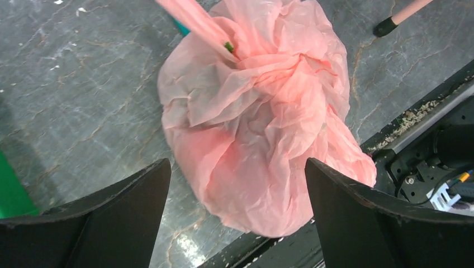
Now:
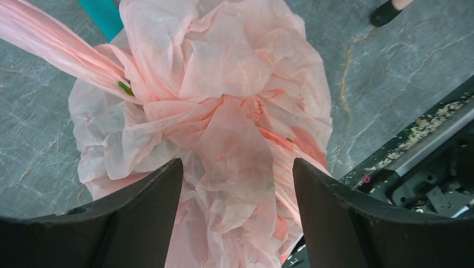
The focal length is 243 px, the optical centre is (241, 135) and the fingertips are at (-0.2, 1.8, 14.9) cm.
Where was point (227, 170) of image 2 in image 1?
[299, 108]
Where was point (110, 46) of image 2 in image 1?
[224, 18]
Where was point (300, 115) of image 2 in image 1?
[331, 91]
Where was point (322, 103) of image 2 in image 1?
[345, 83]
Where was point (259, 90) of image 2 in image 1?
[324, 56]
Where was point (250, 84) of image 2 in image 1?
[319, 50]
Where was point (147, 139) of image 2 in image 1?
[246, 83]
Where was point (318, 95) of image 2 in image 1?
[344, 77]
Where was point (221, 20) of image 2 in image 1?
[298, 9]
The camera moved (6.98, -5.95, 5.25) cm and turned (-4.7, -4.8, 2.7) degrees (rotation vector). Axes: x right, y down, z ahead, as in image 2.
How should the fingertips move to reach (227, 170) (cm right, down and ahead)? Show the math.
In image 1: (299, 108)
Lens distortion: small
Corrected for the turn = (299, 108) rotated by (4.7, 4.8, -2.7) degrees = (320, 83)
Shift in x = 320 - 227 = 93 px
Pixels from centre = 320 - 241 = 79 px
Depth = (focal length · move right - pixels from centre · move ahead) / shift = (243 · 6.98 - 79 · 5.25) / 93 = (1696.14 - 414.75) / 93 = 1281.39 / 93 = 13.8 cm
Right of the camera = (x - centre x) · depth / focal length = (227 - 241) · 13.8 / 243 = -0.8 cm
Down from the camera = (y - centre y) · depth / focal length = (170 - 135) · 13.8 / 243 = 2.0 cm
Offset = (right, down, depth) - fingertips = (-0.8, 2.0, 13.8) - (-0.2, 1.8, 14.9) = (-0.6, 0.2, -1.1) cm
Between the fingers? yes
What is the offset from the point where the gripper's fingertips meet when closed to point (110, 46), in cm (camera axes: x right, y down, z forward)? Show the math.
In image 1: (224, 18)
Lens distortion: small
Corrected for the turn = (224, 18) rotated by (4.7, 4.8, -2.7) degrees = (238, -7)
Shift in x = 238 - 110 = 128 px
Pixels from centre = 238 - 241 = -3 px
Depth = (focal length · move right - pixels from centre · move ahead) / shift = (243 · 6.98 - (-3) · 5.25) / 128 = (1696.14 - (-15.75)) / 128 = 1711.89 / 128 = 13.4 cm
Right of the camera = (x - centre x) · depth / focal length = (110 - 241) · 13.4 / 243 = -7.2 cm
Down from the camera = (y - centre y) · depth / focal length = (46 - 135) · 13.4 / 243 = -4.9 cm
Offset = (right, down, depth) - fingertips = (-7.2, -4.9, 13.4) - (-0.2, 1.8, 14.9) = (-7.0, -6.7, -1.5) cm
Between the fingers? no
